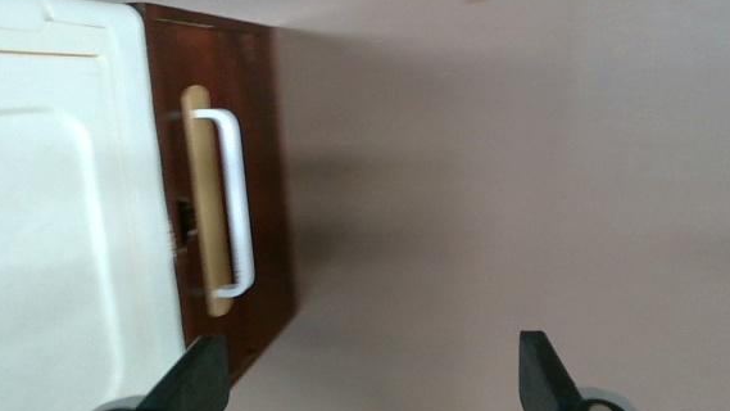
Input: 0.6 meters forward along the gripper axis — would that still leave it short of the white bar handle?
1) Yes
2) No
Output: 2) No
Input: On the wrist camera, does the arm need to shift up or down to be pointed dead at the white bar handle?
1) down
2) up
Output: 2) up
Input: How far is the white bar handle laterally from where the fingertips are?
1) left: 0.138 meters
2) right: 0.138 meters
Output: 1) left: 0.138 meters
